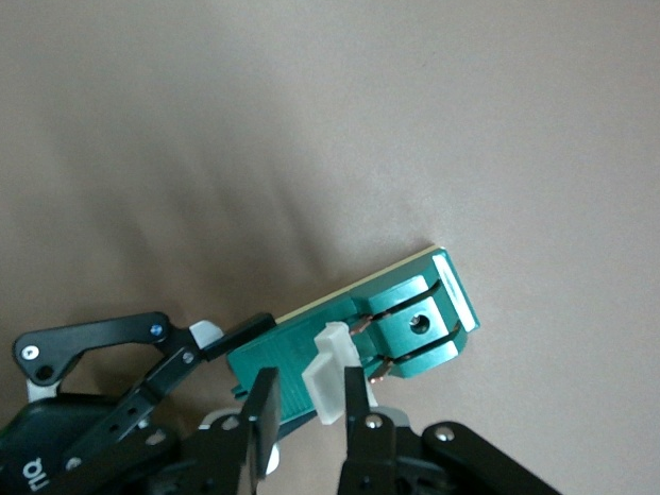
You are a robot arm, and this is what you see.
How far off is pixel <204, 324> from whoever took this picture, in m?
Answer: 0.196 m
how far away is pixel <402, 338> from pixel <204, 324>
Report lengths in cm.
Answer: 9.3 cm
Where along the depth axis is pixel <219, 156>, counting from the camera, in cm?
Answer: 22.1 cm
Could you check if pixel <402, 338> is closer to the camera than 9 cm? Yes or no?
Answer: no
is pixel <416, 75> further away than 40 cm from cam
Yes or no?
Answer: no
